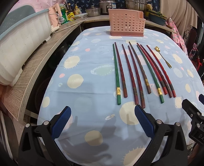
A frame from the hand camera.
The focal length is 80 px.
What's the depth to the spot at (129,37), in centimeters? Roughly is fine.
The depth is 32 cm.

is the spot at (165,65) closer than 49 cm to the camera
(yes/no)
yes

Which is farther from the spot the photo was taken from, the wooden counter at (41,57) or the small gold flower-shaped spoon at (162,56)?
The small gold flower-shaped spoon is the farther one.

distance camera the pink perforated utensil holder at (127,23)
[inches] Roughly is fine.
11 in, roughly.

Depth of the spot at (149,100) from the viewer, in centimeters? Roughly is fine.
I'd say 15 cm.

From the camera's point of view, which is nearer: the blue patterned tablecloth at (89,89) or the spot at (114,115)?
The spot at (114,115).

